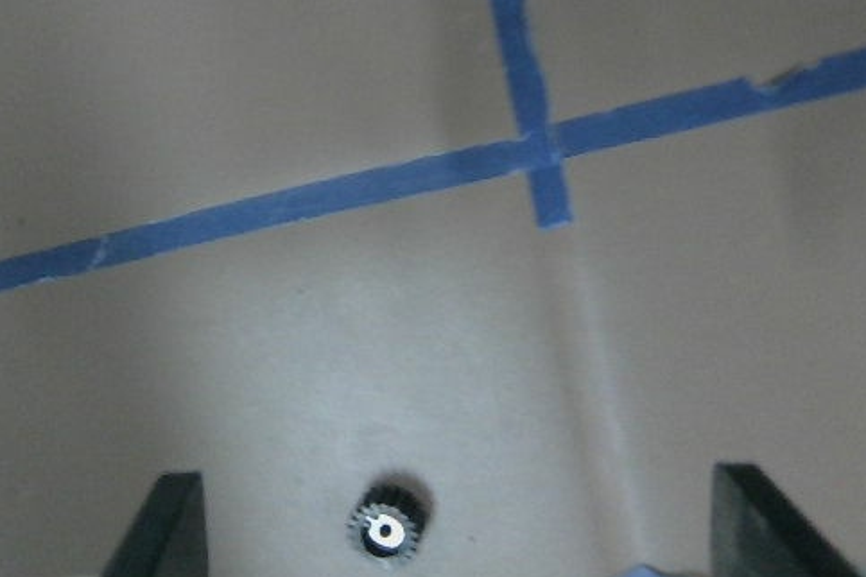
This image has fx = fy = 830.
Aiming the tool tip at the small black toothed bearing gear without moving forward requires 1.2cm left and 5.1cm down.
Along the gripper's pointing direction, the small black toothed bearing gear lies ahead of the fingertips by 8.3cm.
